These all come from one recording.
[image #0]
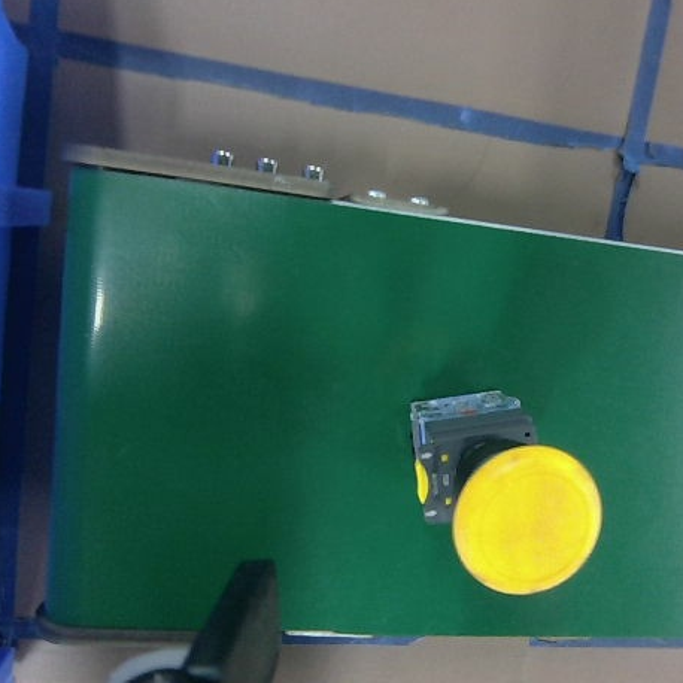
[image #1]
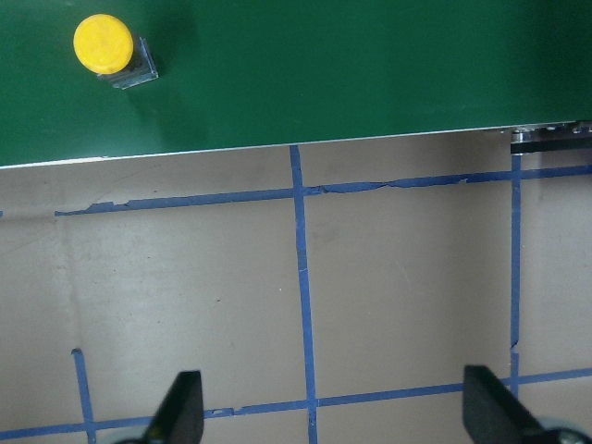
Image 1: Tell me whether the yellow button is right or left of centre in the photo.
left
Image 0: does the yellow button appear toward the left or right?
right
